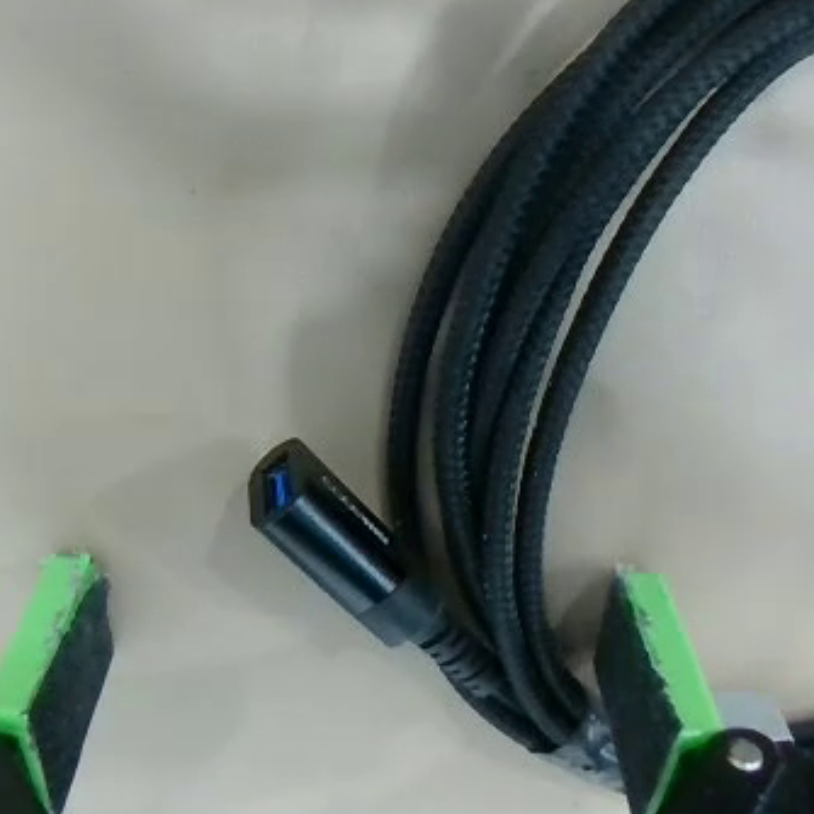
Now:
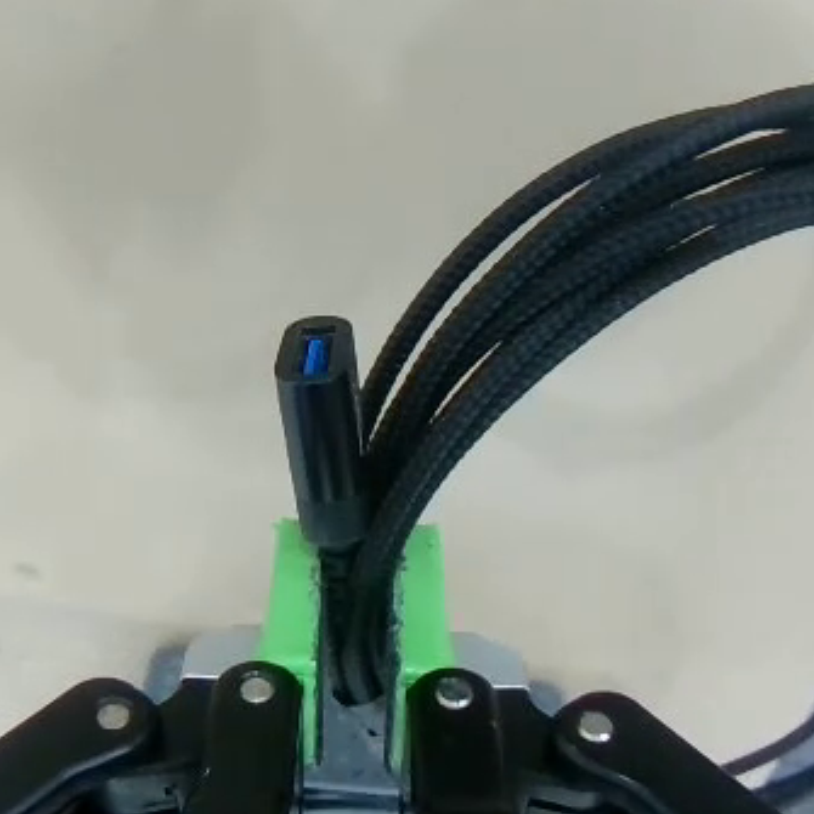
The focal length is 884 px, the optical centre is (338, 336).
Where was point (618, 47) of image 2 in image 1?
[376, 761]
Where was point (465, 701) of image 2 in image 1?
on the gripper
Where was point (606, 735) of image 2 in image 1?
on the gripper
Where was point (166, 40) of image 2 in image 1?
out of view
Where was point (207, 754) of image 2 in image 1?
on the gripper
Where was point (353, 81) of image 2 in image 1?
out of view
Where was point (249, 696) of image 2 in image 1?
on the gripper
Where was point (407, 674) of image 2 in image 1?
on the gripper
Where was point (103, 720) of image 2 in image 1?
on the gripper
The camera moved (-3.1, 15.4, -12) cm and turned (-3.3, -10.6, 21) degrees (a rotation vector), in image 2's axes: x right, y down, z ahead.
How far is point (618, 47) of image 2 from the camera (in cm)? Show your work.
Same point in image 1: (376, 761)
Lens distortion: too large to triangulate
Estimated depth ≈ 27.2 cm
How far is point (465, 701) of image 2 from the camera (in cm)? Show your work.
Same point in image 1: it moves with the camera, so can't triangulate
Estimated depth ≈ 9.6 cm
